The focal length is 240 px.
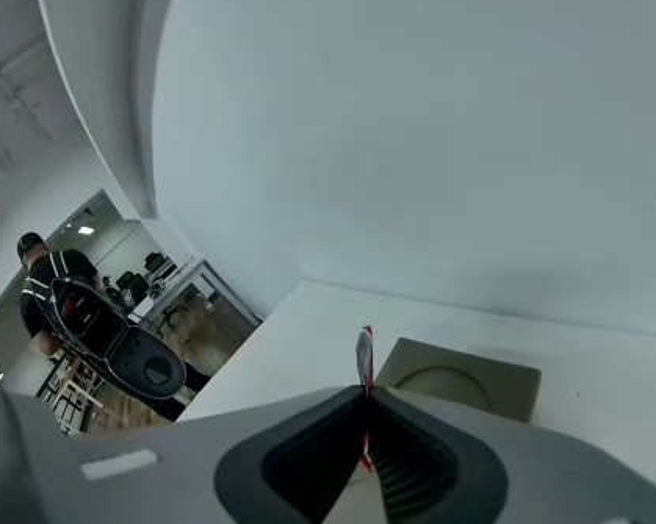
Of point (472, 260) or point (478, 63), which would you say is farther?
point (472, 260)

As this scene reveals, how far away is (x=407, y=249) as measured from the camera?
26.3 centimetres

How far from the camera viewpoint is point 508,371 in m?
0.119

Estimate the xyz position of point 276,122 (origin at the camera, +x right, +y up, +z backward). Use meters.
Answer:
(-0.067, 0.167, -0.267)

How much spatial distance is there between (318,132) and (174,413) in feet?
6.478

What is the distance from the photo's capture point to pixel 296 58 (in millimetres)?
187

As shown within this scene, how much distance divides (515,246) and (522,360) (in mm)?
114

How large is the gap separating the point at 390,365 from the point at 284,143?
0.914ft

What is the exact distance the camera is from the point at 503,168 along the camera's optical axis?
0.135 m

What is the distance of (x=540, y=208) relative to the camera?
0.130 m

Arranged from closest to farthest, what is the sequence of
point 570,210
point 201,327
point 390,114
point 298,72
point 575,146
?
point 575,146 < point 570,210 < point 390,114 < point 298,72 < point 201,327

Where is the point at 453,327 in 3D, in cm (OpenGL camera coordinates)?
(14.5, -7.8, -24.5)

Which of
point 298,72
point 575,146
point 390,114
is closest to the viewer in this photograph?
point 575,146

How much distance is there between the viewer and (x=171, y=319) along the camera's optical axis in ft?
13.078

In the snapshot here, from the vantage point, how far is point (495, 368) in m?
0.126

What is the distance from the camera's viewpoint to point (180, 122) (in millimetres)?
454

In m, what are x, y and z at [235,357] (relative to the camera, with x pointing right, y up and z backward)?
(-0.191, -0.189, -0.454)

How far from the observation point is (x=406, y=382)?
160 millimetres

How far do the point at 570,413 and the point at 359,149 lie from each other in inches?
12.06

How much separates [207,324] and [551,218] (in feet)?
10.924

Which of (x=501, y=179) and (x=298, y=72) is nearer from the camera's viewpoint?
(x=501, y=179)

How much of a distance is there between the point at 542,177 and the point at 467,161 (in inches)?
2.24
